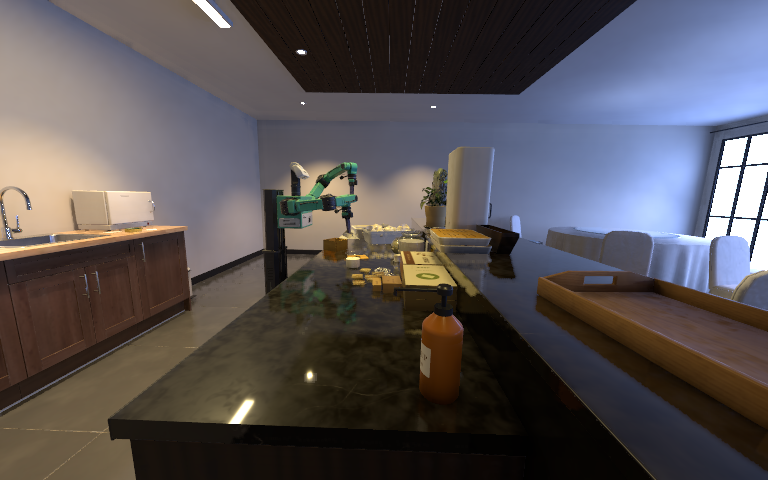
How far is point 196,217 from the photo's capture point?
12.360ft

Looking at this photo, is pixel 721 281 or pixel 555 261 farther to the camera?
pixel 721 281

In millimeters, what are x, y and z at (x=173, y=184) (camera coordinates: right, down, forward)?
(-2608, -688, 3357)

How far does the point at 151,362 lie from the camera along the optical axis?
201.3 cm

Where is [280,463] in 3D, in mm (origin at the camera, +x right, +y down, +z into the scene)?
(-183, 395, 478)

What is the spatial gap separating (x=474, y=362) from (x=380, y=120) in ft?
17.346

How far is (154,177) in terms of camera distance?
3.086 m

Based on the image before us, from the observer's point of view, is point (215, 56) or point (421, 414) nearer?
point (421, 414)

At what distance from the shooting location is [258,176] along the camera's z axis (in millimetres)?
5489

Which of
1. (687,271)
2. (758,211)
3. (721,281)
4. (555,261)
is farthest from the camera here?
(758,211)

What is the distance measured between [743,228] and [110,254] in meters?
8.756

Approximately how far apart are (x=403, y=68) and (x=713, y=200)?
6.519m

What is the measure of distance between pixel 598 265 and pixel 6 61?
12.412ft

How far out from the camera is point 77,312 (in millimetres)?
1854

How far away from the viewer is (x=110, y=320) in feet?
6.810

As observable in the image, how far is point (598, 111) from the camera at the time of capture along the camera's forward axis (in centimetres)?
445.7

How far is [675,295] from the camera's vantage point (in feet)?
2.108

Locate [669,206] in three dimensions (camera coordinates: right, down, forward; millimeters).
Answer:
(5704, -669, 5413)

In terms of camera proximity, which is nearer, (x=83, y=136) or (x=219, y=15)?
(x=219, y=15)

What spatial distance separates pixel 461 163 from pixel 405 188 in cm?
413.8

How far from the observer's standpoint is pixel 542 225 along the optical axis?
5541 mm

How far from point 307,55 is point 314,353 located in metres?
3.145

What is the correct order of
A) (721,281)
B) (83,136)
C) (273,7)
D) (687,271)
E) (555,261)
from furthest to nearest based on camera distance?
(687,271) → (721,281) → (83,136) → (273,7) → (555,261)
